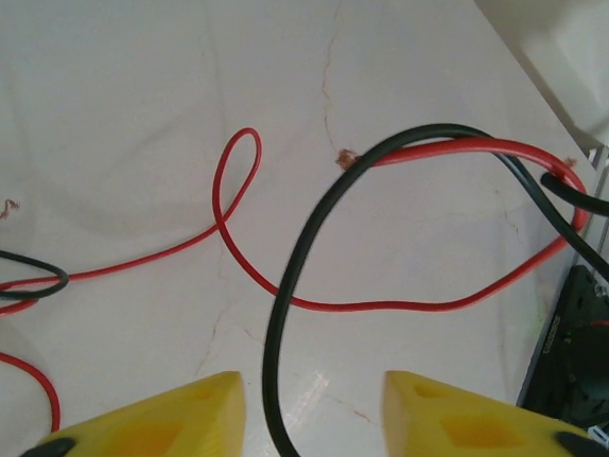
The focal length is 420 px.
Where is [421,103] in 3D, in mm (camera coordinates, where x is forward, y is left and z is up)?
(371, -104, 111)

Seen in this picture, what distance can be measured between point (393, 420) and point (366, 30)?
1.141 feet

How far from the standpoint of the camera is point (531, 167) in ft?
1.419

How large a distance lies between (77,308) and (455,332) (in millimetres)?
259

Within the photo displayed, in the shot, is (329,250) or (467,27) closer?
(329,250)

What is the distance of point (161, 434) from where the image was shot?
0.071m

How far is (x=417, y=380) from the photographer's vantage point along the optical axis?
0.083 meters

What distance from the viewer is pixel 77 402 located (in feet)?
0.620

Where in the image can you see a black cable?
[274,334]

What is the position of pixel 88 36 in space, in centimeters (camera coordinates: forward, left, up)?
(23.7, 12.2, 10.9)

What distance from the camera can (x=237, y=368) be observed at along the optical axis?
0.752 ft

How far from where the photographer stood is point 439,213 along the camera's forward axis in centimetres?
34.5

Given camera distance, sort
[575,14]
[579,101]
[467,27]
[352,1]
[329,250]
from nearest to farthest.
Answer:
1. [329,250]
2. [352,1]
3. [467,27]
4. [575,14]
5. [579,101]

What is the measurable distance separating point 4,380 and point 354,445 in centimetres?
19.0

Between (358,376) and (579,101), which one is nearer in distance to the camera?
(358,376)

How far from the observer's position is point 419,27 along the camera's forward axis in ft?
1.313

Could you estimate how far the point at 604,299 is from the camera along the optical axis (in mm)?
427

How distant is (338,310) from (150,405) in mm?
205
